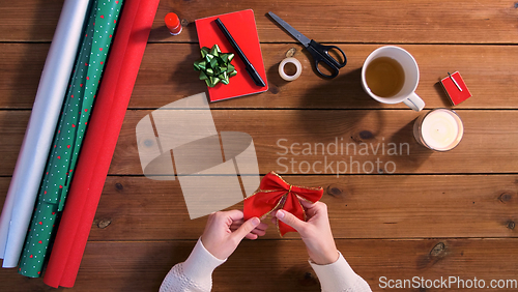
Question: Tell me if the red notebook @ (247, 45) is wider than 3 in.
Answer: Yep

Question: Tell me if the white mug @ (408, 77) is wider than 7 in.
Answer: Nope

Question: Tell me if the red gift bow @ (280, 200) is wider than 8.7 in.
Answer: Nope

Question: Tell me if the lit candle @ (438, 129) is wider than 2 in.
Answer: Yep

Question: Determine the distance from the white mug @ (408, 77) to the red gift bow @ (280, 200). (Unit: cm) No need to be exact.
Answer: Just about 28 cm.

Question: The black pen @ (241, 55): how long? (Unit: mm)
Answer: About 133 mm, I think.

